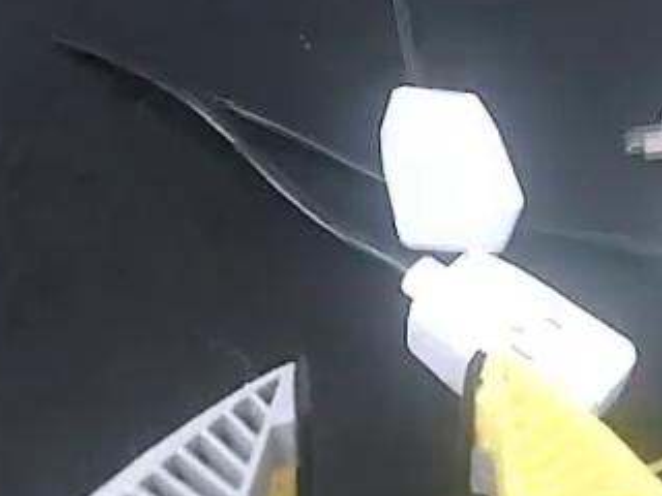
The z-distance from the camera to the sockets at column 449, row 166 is two hundred thirty-three millimetres.
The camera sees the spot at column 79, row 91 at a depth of two hundred sixty-seven millimetres.
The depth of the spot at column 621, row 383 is two hundred ten millimetres.
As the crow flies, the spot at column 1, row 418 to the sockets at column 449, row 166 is one hundred seventeen millimetres.
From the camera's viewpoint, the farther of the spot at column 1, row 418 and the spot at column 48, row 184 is the spot at column 48, row 184.
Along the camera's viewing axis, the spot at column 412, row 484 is two hundred five millimetres out.
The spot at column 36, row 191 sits two hundred forty-three millimetres from the camera.
